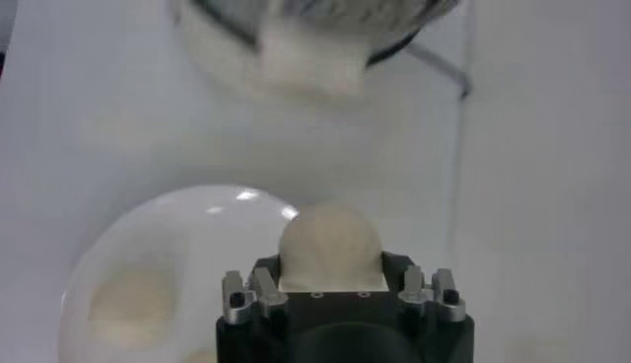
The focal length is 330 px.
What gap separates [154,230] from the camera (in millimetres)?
354

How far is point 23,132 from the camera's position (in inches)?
12.89

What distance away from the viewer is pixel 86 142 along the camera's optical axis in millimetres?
345

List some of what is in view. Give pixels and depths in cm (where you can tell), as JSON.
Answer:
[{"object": "plate", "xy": [128, 237], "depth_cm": 34.4}, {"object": "held bun", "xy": [330, 246], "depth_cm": 21.6}, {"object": "steamer", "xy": [306, 55]}]

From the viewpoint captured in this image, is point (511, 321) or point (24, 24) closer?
point (24, 24)

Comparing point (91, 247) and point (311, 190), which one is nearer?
point (91, 247)

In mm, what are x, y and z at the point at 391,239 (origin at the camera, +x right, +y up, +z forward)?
(105, -73, 460)

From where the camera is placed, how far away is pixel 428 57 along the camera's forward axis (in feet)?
1.616

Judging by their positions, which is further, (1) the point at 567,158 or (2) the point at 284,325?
(1) the point at 567,158

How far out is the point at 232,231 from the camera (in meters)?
0.383

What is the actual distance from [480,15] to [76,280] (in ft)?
2.186

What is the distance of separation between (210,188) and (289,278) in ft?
0.632

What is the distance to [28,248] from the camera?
0.324 metres

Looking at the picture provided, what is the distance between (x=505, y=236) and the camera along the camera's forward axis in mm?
519

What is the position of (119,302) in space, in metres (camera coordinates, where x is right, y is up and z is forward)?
(-0.211, -0.122, 0.343)

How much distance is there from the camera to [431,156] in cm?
48.7

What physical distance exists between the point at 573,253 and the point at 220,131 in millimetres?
620

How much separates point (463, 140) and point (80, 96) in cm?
51.0
